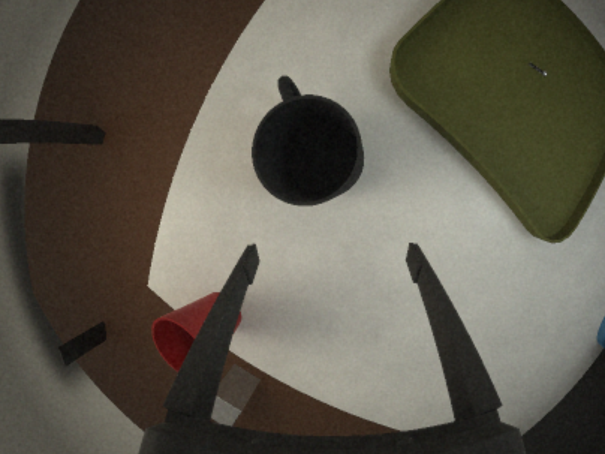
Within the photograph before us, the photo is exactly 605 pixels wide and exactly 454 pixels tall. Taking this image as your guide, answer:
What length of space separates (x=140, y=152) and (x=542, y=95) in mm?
1815

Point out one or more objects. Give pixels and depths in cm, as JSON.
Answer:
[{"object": "cup", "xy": [177, 337], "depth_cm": 26.9}, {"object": "tray", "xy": [512, 96], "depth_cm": 17.9}, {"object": "mug", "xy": [306, 149], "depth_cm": 25.0}]

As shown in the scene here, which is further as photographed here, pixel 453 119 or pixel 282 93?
pixel 453 119

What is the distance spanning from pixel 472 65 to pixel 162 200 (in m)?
1.553

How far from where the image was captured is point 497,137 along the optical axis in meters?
0.195

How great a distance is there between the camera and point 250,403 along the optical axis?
1.510 meters

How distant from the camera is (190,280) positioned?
32.8 centimetres

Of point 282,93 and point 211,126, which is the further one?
point 211,126

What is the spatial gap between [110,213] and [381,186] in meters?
2.022

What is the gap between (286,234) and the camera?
0.277 m

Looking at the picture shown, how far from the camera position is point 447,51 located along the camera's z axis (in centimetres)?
19.1

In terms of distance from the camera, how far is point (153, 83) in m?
1.248

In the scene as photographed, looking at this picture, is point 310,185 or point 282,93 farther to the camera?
point 310,185

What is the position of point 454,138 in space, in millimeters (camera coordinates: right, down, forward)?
(141, -83, 195)

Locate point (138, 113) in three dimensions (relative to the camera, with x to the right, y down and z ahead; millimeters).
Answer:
(-1107, -739, 1314)

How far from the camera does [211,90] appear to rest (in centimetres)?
27.0

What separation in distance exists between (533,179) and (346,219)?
0.222 m

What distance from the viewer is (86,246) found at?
5.705ft
